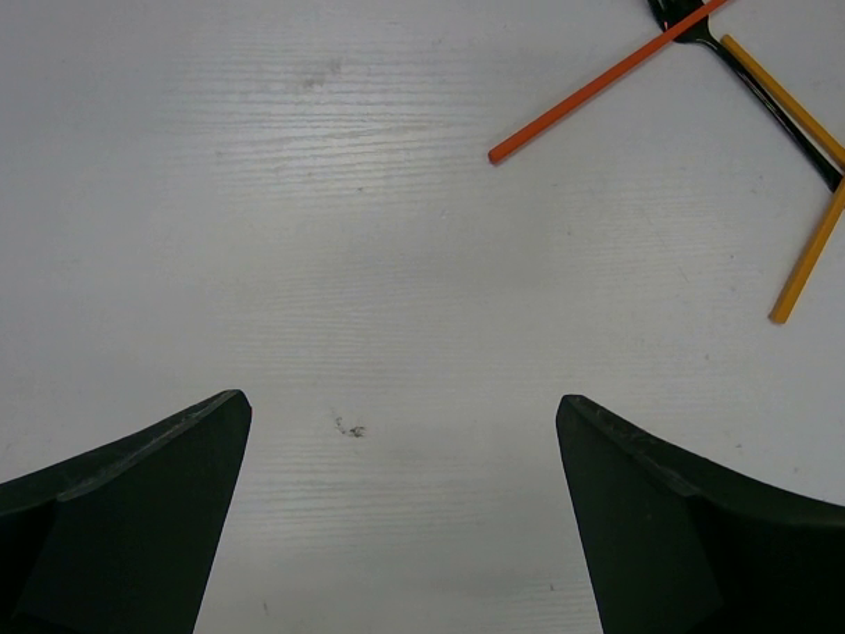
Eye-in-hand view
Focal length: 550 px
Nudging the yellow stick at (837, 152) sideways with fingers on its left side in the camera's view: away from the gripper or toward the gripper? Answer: away from the gripper
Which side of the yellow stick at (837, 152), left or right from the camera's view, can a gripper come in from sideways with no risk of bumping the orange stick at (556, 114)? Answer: right
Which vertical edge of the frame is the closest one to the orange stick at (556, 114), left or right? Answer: right
